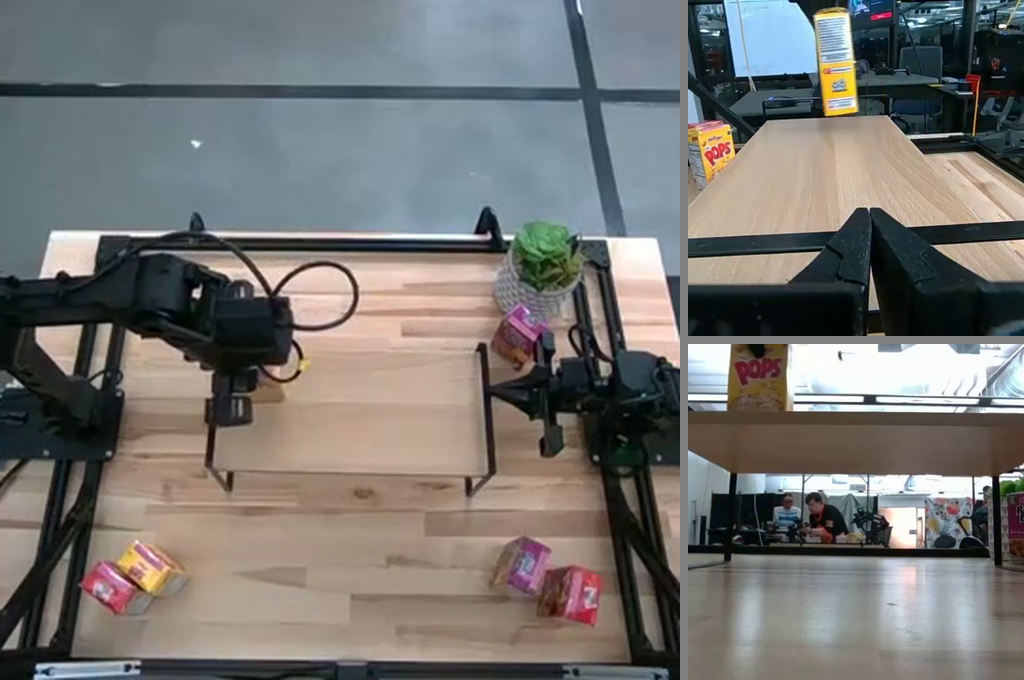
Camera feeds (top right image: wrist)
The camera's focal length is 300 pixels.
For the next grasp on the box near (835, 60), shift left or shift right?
Left
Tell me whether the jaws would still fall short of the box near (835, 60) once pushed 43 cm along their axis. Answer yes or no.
No
